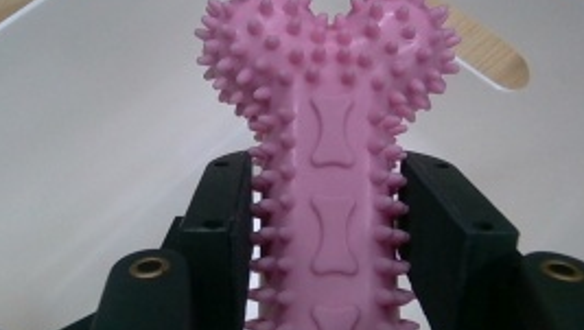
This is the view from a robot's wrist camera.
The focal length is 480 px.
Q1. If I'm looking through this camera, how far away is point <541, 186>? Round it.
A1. 8 inches or so.

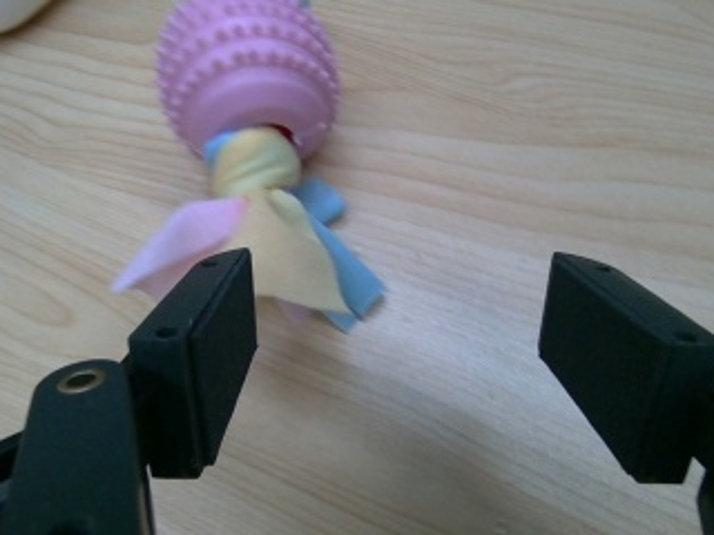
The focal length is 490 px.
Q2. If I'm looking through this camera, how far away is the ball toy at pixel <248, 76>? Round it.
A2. 5 inches or so.

